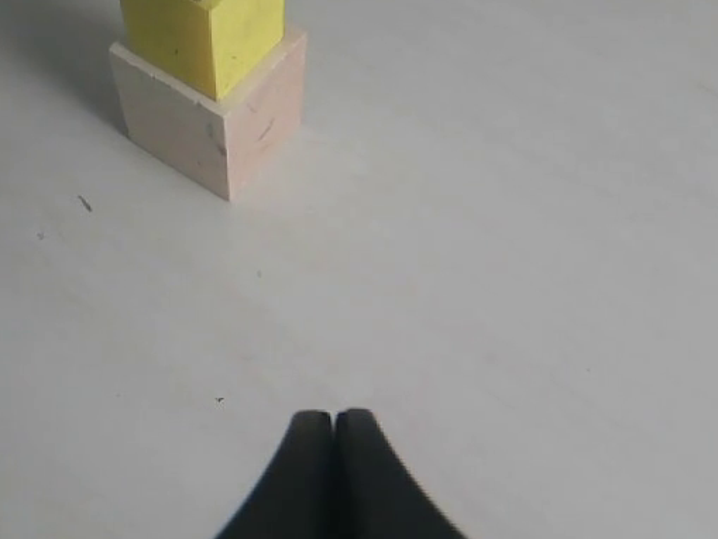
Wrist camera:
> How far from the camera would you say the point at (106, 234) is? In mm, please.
About 409 millimetres
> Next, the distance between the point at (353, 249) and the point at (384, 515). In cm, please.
About 34.4 centimetres
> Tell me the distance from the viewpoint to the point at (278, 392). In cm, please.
About 37.6 centimetres
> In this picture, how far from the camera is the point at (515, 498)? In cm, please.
About 36.4 centimetres
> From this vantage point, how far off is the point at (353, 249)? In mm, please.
About 425 millimetres
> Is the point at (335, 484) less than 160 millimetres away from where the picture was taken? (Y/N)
Y
